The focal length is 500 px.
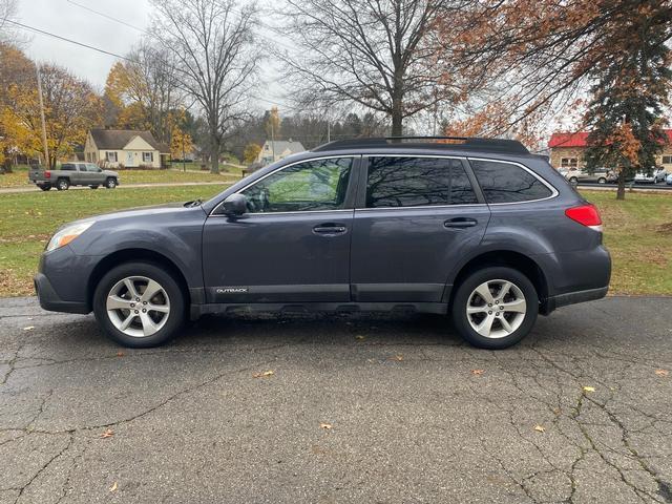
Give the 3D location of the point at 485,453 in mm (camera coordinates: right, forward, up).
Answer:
(860, 2867, -1156)

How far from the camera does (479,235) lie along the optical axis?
4.31m

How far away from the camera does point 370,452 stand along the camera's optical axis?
2.88 metres

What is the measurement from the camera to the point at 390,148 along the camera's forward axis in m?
4.56

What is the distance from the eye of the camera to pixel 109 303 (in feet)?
14.4

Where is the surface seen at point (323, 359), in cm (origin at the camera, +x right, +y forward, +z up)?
(-10, 421, -91)

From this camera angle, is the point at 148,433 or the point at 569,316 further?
the point at 569,316

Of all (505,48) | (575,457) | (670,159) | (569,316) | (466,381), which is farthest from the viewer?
(670,159)

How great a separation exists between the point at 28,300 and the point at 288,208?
385 centimetres

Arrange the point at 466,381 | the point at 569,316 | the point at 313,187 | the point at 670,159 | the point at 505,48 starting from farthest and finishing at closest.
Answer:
the point at 670,159 > the point at 505,48 > the point at 569,316 > the point at 313,187 > the point at 466,381

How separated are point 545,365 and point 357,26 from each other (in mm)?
19219

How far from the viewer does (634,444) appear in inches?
116

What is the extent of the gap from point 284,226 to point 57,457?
7.64ft

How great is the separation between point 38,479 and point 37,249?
8089mm

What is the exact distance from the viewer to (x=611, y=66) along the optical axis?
32.3 ft

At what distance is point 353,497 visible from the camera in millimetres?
2492

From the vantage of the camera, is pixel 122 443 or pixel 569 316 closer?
pixel 122 443

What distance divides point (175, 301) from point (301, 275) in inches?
44.4

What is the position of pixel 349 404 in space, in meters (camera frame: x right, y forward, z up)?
(0.09, 3.43, -1.05)

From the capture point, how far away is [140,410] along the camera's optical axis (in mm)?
3355

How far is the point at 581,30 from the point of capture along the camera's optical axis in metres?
8.95

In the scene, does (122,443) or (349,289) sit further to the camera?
(349,289)

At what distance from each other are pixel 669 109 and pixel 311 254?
1130cm
